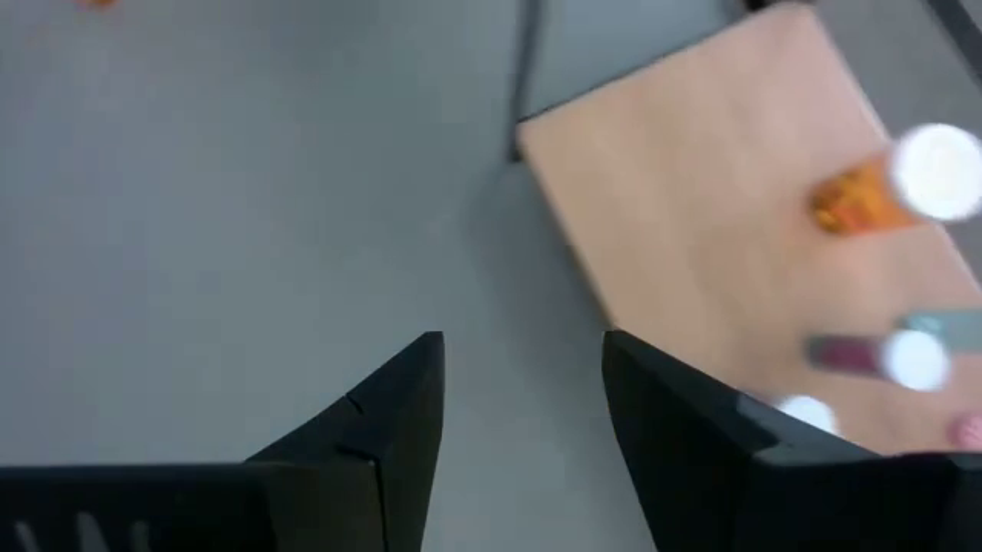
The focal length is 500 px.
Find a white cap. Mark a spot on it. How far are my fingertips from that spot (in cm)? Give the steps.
Where the fingertips would meet: at (534, 358), depth ~ 10.9 cm
White cap: at (936, 160), depth ~ 22.5 cm
Forward = object depth - fingertip depth = 22.5 - 10.9 = 11.6 cm
Right of the fingertips ~ 19.5 cm
Down from the fingertips ~ -7.0 cm
Total distance = sqrt(forward**2 + right**2 + down**2) = sqrt(11.6**2 + 19.5**2 + (-7.0)**2) = 23.7 cm
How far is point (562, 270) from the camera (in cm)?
33.0
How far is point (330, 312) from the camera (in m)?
0.327
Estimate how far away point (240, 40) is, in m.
0.349
